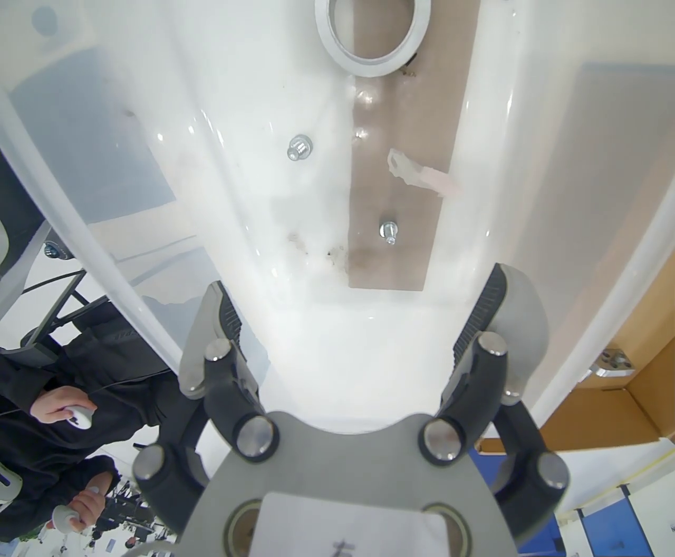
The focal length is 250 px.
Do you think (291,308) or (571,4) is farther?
(291,308)

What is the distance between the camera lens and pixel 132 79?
12.6 cm

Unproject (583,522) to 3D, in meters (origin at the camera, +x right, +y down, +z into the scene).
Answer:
(3.022, 3.303, 2.849)

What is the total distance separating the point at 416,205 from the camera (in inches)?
6.63

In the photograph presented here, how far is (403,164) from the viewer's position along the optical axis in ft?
0.504

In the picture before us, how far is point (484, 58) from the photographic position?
121 mm

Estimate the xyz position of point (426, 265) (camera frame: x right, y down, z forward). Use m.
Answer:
(0.062, -0.002, 0.196)

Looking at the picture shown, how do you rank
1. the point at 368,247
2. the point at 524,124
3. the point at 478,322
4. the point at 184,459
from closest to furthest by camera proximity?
the point at 184,459 < the point at 478,322 < the point at 524,124 < the point at 368,247

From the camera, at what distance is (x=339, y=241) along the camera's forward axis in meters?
0.189

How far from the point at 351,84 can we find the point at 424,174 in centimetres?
6.6

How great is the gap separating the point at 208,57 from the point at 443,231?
174 millimetres

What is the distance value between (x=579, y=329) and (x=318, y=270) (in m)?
0.159

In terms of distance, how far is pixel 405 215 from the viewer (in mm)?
173

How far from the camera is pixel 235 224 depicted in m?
0.182

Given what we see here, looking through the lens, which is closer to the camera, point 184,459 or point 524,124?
point 184,459

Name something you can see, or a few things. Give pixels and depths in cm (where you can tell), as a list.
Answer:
- flat metal ring (369, 68)
- flat cardboard strip (400, 104): 13.5 cm
- ragged translucent scrap (422, 179): 15.8 cm
- shallow plastic tray (252, 157): 15.4 cm

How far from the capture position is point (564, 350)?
11.0cm

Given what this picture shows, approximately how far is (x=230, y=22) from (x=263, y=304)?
0.639ft
